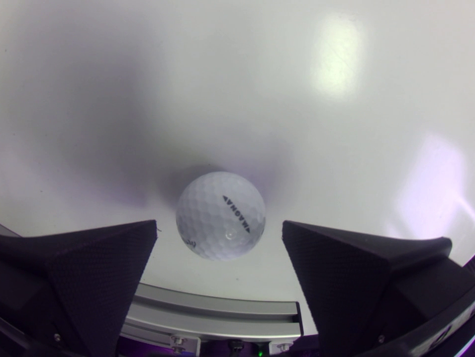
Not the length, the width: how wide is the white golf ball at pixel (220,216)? About 0.041 metres.
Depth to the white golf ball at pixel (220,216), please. About 0.092 metres.
